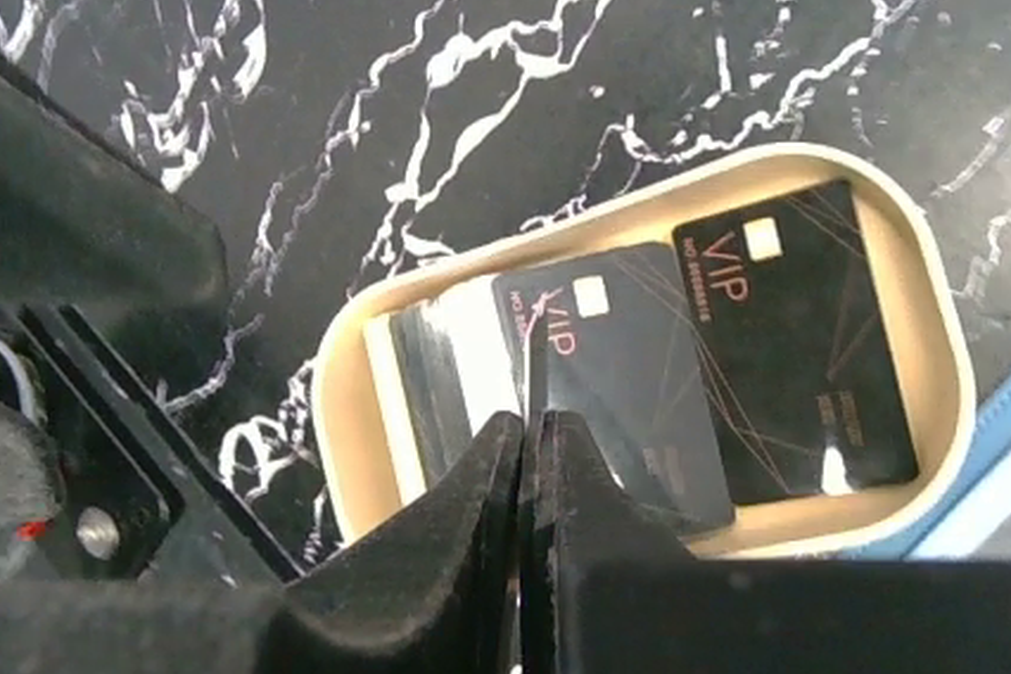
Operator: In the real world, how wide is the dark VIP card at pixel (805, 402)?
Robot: 2.1 in
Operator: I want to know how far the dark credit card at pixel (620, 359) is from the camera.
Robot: 10.8 in
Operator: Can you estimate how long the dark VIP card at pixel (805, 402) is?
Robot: 3.3 in
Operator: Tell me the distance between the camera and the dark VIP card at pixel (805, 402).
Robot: 10.4 in
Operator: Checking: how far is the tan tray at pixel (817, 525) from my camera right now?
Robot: 9.8 in
